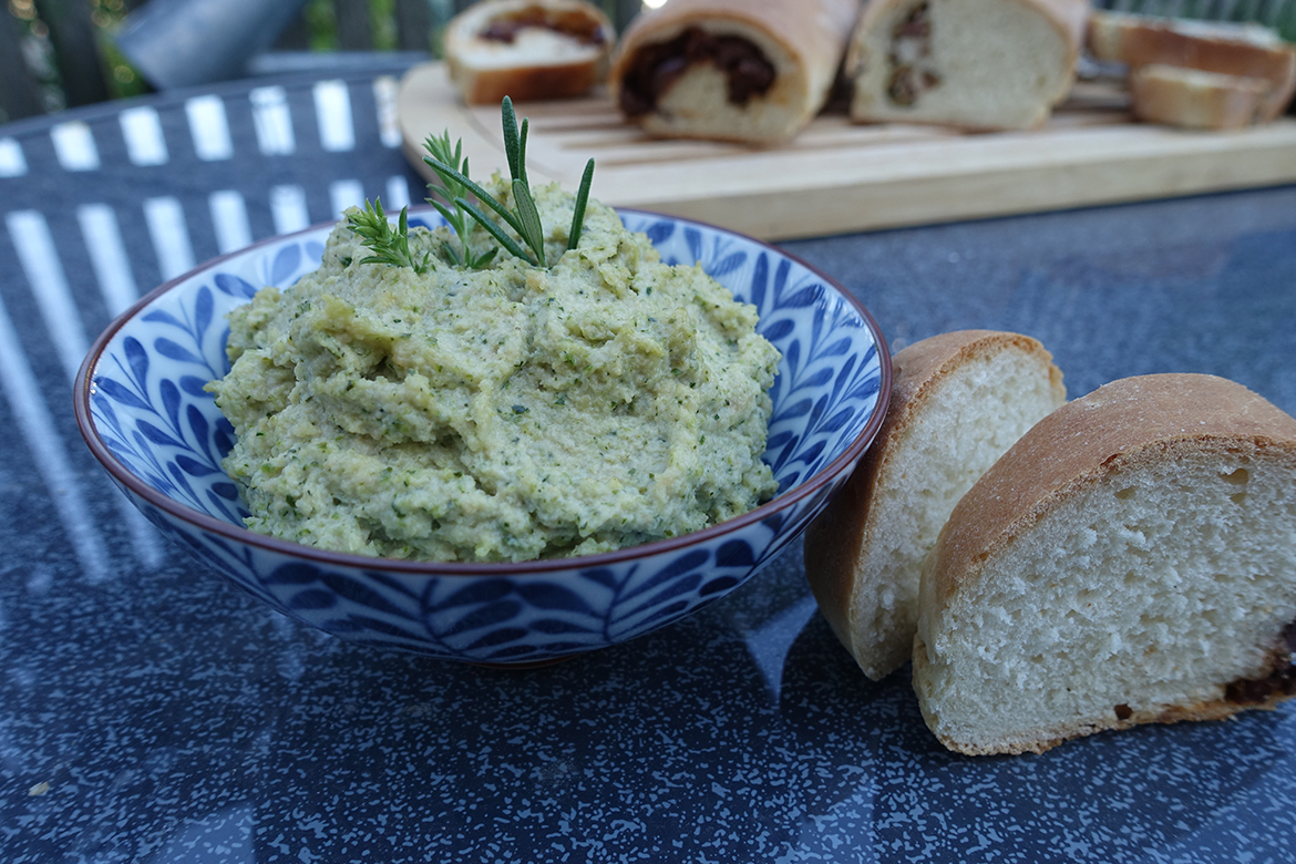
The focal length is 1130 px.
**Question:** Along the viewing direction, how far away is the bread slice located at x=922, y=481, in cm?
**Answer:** 23.6 centimeters.

